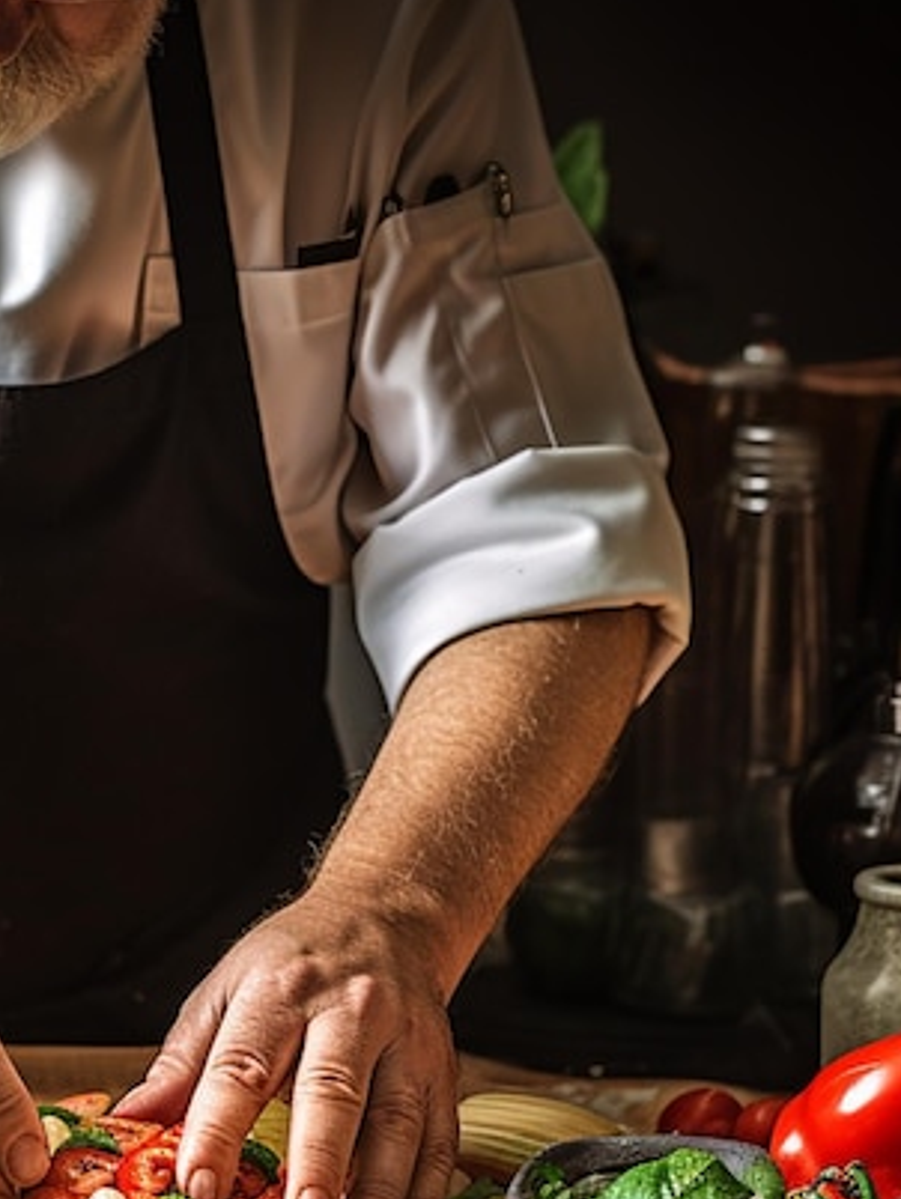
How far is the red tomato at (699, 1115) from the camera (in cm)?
254.1
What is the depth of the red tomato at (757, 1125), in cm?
252.5
